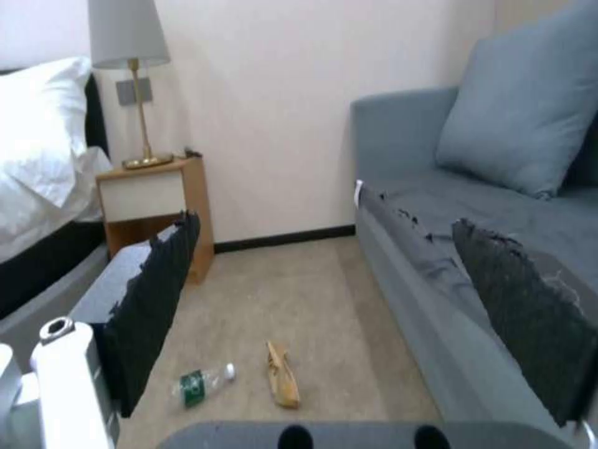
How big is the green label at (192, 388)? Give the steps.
True span ≈ 6.1 cm
Edge pixels: (181, 391), (204, 386)
Span in the image = √((204 − 181)² + (391 − 386)²) = 24 px
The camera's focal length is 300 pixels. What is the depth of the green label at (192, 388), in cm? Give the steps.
Distance from the camera = focal length × true span ÷ span in the image = 300 × 6.1 ÷ 24 = 76.2 cm
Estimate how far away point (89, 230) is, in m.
1.325
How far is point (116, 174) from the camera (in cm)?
131.9
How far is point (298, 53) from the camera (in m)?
1.581
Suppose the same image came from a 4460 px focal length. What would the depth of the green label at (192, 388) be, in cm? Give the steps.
Distance from the camera = focal length × true span ÷ span in the image = 4460 × 6.1 ÷ 24 = 1133.6 cm
